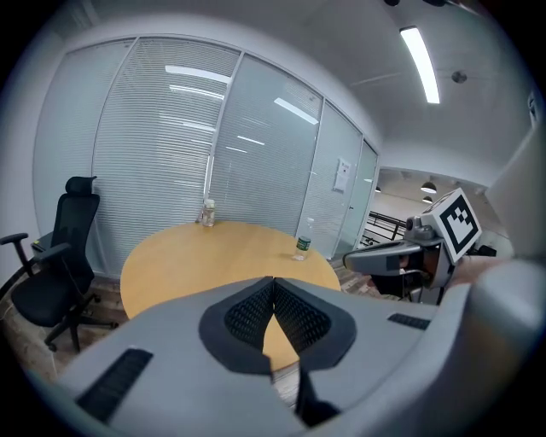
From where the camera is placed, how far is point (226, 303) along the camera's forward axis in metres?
0.062

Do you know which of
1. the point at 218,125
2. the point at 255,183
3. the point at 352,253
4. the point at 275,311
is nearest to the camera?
the point at 275,311

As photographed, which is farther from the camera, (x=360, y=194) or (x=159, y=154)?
(x=360, y=194)

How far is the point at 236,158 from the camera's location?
1.014 m

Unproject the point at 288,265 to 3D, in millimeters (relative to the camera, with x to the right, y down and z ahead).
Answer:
(70, 222, 580)

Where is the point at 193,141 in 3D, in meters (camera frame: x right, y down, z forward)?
(-0.615, -0.587, 0.806)

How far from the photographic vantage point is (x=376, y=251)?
141mm

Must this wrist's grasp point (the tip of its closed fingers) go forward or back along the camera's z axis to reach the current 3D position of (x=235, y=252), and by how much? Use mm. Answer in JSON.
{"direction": "forward", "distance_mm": 484}

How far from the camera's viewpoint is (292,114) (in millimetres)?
1133

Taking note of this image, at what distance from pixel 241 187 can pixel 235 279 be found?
0.858 metres

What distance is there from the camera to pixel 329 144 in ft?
4.929

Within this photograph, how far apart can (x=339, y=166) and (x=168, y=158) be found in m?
2.011

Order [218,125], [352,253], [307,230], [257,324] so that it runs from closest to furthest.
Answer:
1. [257,324]
2. [352,253]
3. [307,230]
4. [218,125]

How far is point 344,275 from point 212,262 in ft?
6.545

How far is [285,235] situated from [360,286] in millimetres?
1553

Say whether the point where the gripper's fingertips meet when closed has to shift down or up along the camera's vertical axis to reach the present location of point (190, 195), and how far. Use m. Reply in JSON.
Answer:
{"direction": "up", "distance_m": 0.236}

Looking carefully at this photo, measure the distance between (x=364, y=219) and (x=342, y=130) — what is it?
2066 mm

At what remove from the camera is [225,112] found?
845mm

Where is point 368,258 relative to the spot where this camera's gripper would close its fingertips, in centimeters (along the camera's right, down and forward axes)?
(11.5, -0.1, 3.0)

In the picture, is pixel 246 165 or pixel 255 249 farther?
pixel 246 165

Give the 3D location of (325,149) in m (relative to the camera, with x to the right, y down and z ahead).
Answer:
(0.667, -0.880, 1.486)

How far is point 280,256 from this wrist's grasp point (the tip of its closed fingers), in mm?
553

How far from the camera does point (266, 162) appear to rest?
3.799 ft

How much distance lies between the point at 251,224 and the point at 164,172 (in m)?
0.800

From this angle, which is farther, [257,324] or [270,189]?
[270,189]

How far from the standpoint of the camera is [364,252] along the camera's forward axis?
152 mm

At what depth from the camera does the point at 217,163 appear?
0.952 metres
